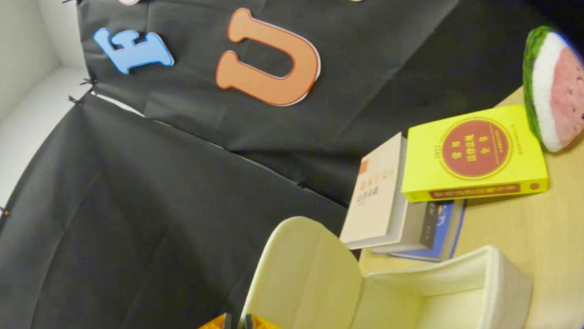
far object pixel 175,84 vs pixel 194,28: pixel 175,84
depth of pixel 449,116: 609 mm
pixel 81,263 camera depth: 658 mm
more distant: pixel 295,92 or pixel 336,194: pixel 336,194
